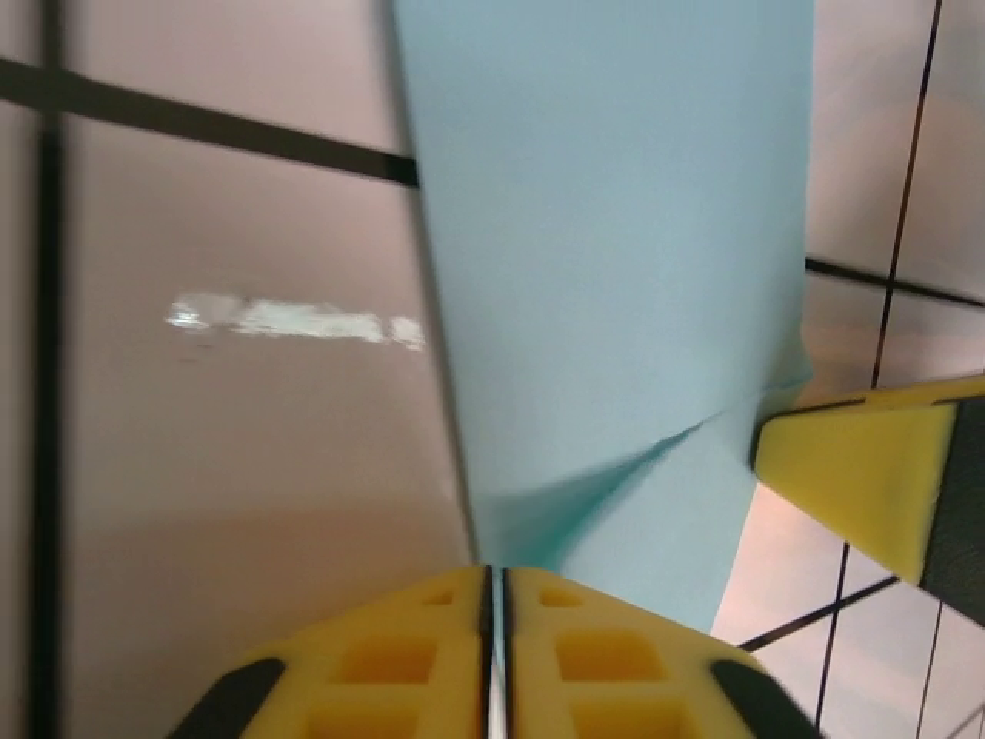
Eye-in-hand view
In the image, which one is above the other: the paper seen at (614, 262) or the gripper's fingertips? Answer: In the image, the paper seen at (614, 262) is above the gripper's fingertips.
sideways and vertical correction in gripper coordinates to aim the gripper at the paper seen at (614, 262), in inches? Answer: Go 0.8 in to the right and 1.6 in up.
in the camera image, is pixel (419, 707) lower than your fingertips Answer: Yes.
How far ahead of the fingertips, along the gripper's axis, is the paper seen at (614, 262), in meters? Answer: Looks like 0.038 m.
